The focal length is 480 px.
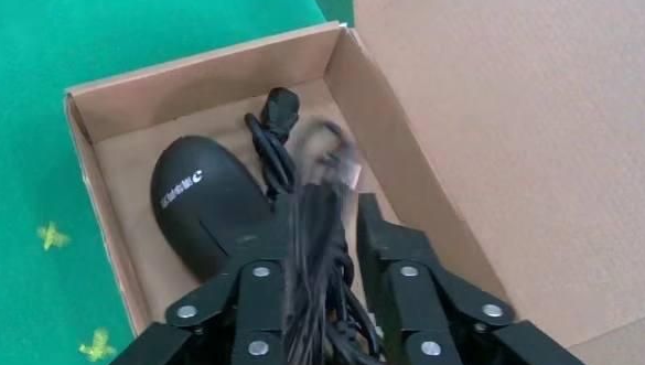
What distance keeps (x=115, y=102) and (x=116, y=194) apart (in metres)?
0.06

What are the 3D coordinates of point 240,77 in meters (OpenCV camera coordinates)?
(-0.054, -0.069, 0.319)

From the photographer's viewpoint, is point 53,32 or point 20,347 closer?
point 20,347

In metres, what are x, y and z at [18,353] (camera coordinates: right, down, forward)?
(-0.164, 0.092, 0.245)

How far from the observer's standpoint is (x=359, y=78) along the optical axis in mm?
328

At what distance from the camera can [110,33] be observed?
0.35 metres

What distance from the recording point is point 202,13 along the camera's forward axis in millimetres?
385

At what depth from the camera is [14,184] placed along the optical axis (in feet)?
0.94

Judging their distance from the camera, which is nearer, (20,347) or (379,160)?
(20,347)

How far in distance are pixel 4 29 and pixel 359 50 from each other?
0.818 ft

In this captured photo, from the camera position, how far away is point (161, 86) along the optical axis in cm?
28.8

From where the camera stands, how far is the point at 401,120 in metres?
0.30

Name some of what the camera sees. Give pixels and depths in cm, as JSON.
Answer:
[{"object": "black mouse", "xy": [210, 203], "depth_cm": 26.1}]

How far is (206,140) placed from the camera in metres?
0.28

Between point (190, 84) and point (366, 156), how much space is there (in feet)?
0.43

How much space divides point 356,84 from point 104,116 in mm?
164

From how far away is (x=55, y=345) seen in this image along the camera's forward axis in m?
0.25
